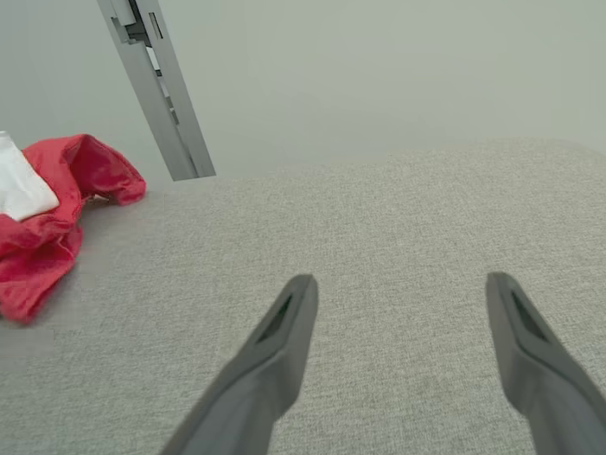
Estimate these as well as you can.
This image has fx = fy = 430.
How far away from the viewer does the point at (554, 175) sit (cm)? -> About 35.9 centimetres.
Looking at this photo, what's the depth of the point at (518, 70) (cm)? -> I'd estimate 67.3 centimetres.
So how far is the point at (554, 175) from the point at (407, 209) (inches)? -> ~5.9 inches
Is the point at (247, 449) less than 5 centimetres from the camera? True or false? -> false
